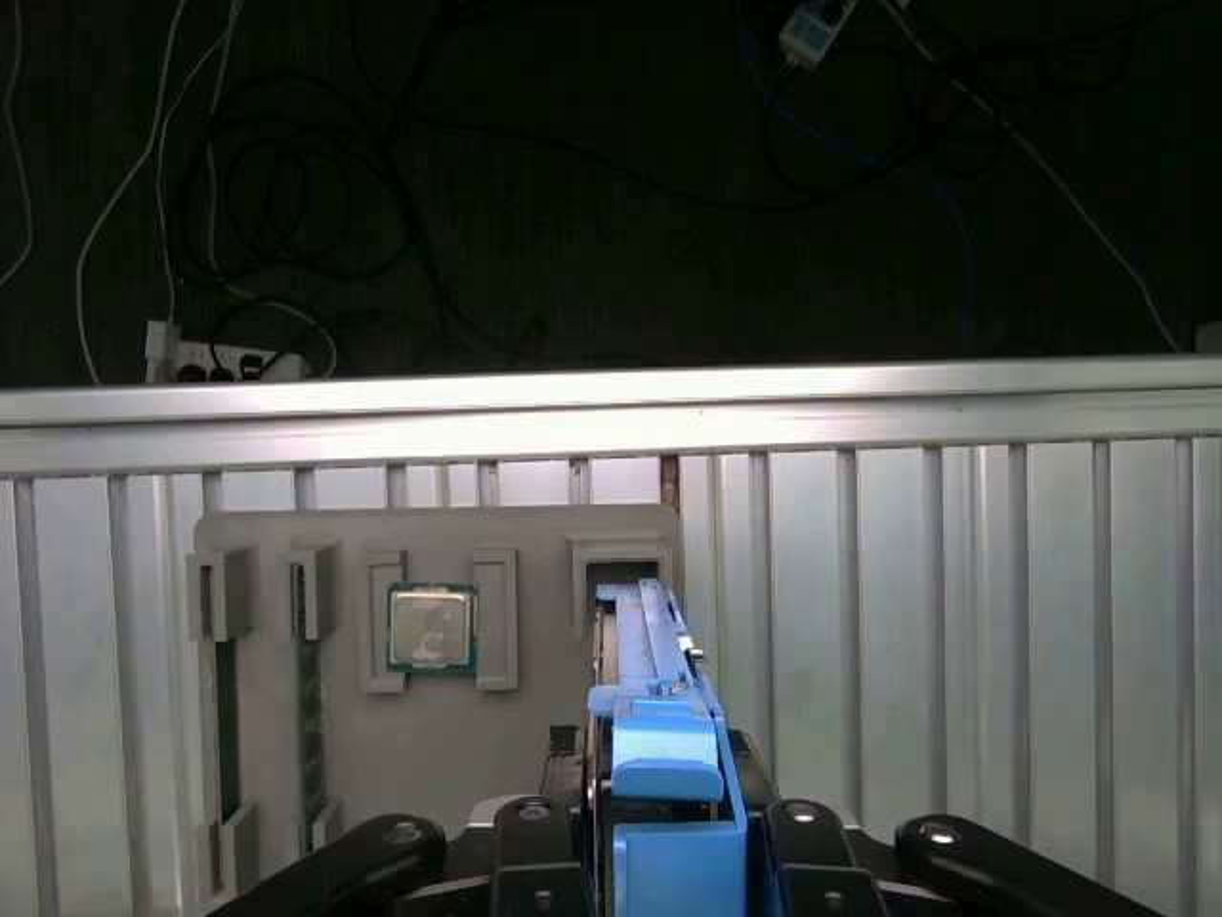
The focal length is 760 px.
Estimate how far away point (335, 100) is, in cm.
113.7
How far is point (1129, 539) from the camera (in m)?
0.347
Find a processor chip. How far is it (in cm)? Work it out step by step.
Position in the image: (430, 616)
Edges: (431, 670), (433, 584)
Span in pixels = √((433 - 431)² + (670 - 584)²) = 86 px
Real span ≈ 3.6 cm
Depth = focal length × real span / span in pixels = 760 × 3.6 / 86 = 31.8 cm
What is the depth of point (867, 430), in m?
0.340
